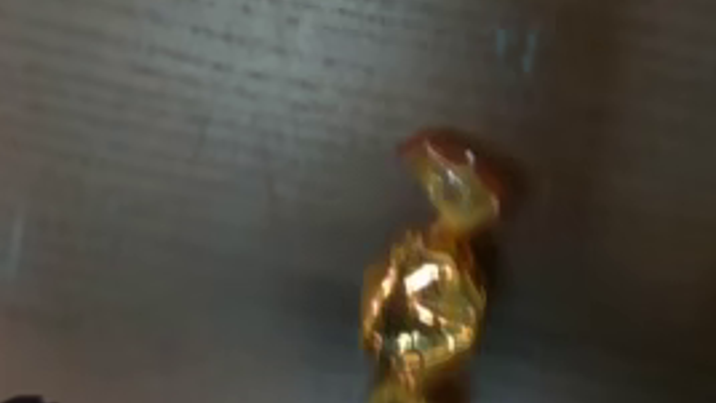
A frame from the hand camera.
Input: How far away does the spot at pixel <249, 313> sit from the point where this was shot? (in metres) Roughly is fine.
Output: It's roughly 0.16 m from the lens.
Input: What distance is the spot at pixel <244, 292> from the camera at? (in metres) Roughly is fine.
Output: I'd say 0.16 m.
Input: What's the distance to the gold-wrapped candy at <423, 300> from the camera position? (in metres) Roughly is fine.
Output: 0.14 m, roughly.
